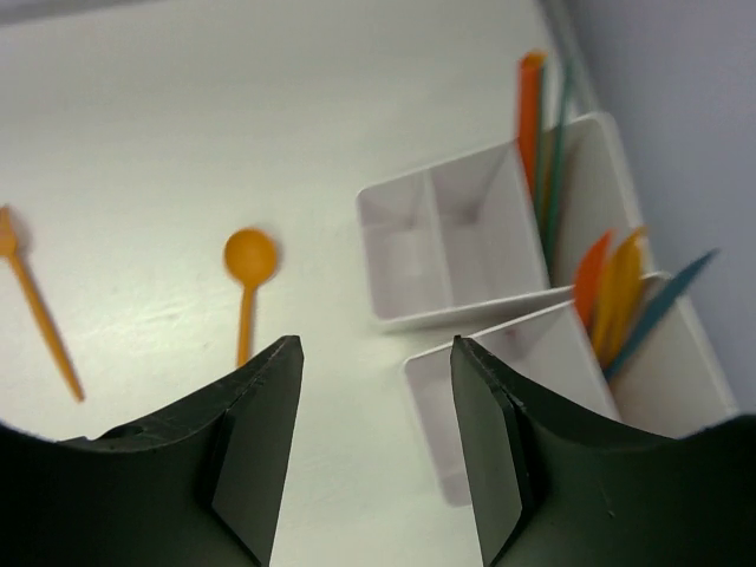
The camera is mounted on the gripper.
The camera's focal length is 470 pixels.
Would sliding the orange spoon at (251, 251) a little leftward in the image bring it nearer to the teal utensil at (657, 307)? no
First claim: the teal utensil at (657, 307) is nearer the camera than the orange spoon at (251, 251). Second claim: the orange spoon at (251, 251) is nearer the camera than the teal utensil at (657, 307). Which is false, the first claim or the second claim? the second claim
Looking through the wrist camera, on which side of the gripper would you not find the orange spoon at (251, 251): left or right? right
